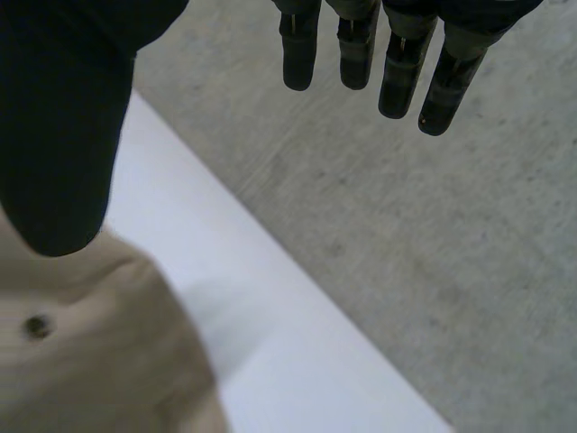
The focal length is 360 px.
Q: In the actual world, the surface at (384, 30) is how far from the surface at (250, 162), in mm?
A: The distance is about 326 millimetres.
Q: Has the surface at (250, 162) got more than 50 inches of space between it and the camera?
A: No.
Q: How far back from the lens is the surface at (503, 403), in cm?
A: Approximately 57 centimetres.
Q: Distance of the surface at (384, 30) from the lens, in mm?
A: 587 millimetres, roughly.
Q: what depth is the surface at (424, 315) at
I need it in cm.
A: 60 centimetres or so.
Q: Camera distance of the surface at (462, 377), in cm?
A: Looks like 58 centimetres.
